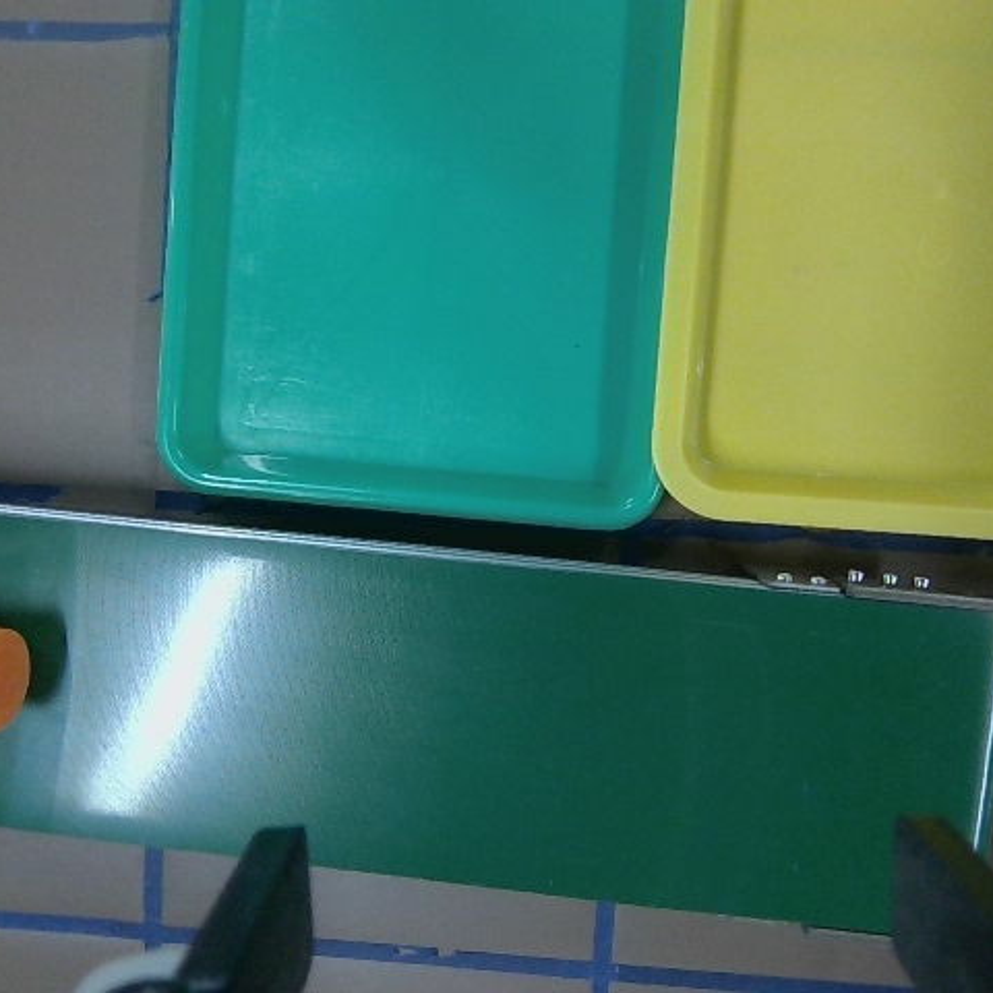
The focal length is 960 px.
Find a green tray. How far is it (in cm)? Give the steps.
Location: (420, 191)
Edge pixels: (170, 241), (664, 265)
Size in the image = sqrt((664 - 170)**2 + (265 - 241)**2) = 495 px
Actual size ~ 24.2 cm
Distance = focal length * actual size / size in the image = 960 * 24.2 / 495 = 46.9 cm
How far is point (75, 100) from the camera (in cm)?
49.0
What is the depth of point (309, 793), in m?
0.44
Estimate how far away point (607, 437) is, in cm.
48.6
